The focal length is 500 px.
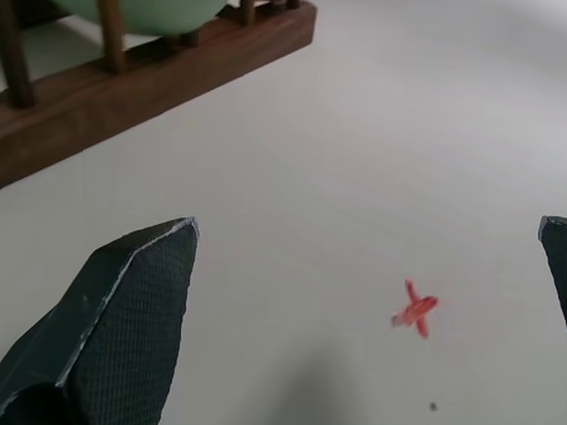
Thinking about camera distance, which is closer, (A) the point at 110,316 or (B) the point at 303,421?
(A) the point at 110,316

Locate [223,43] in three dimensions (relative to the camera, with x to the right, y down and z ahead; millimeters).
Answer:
(-28, -80, 234)

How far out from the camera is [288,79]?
0.854 ft

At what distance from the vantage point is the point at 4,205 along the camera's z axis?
17.7cm

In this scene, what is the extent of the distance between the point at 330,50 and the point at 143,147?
0.453 feet

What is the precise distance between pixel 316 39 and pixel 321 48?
0.01 m

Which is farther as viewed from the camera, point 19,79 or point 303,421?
point 19,79

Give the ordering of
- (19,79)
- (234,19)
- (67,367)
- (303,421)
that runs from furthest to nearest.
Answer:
(234,19) > (19,79) > (303,421) > (67,367)

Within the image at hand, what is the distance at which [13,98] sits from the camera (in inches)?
6.89

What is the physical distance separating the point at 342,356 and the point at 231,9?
19.2cm

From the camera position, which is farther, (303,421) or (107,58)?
(107,58)

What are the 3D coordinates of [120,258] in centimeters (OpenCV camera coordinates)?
(-2.5, 0.7, 7.8)

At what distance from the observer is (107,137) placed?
0.671 ft

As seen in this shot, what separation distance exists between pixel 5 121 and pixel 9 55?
2.2 centimetres

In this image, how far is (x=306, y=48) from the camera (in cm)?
28.9

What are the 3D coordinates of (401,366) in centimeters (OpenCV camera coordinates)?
(3.6, 4.6, 14.8)

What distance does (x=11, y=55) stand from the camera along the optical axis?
16.7 cm

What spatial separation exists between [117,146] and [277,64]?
105mm

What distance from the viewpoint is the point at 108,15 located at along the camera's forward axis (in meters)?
0.19

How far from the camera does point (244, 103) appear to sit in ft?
0.79

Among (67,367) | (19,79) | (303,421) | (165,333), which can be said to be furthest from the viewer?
(19,79)

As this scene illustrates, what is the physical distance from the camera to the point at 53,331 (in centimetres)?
6.6
